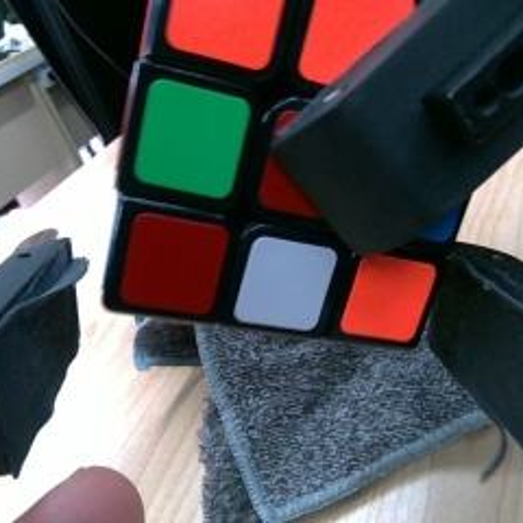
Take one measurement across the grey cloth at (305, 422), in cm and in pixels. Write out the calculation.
Actual span ≈ 10.7 cm
Endpoints: (205, 422), (484, 422)
Span in the image = 484 − 205 = 279 px
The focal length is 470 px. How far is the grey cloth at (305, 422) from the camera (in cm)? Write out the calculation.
Depth = focal length × actual span ÷ span in the image = 470 × 10.7 ÷ 279 = 18.0 cm
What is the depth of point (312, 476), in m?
0.17
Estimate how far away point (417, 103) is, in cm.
7.7
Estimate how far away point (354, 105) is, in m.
0.08
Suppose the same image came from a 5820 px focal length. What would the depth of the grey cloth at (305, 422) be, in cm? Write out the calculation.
Depth = focal length × actual span ÷ span in the image = 5820 × 10.7 ÷ 279 = 223.2 cm
